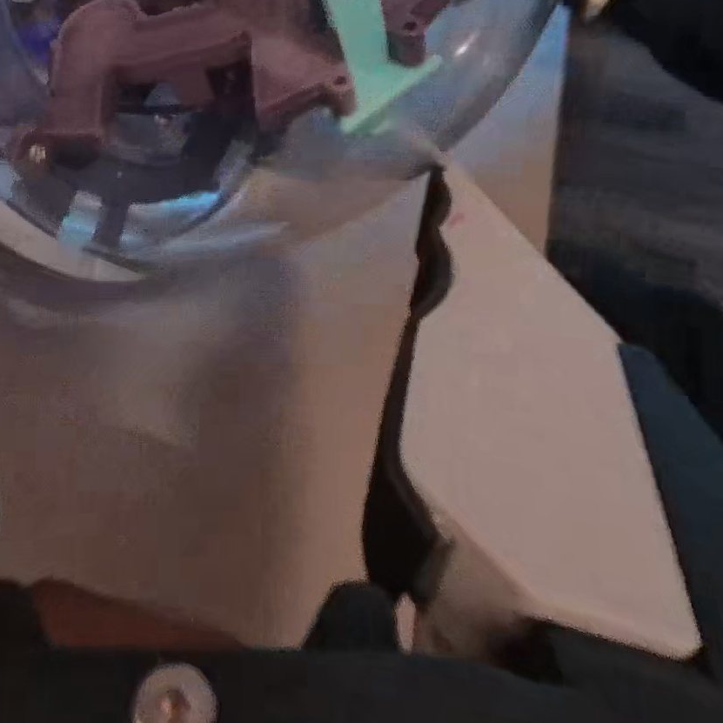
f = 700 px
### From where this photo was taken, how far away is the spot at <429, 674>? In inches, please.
2.4 in

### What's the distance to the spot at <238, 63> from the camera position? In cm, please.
9.4 cm

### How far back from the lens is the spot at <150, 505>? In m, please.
0.210 m

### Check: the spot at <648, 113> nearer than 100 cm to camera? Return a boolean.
false

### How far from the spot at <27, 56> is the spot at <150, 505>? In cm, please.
15.2 cm

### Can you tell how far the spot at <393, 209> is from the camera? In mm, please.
280 mm

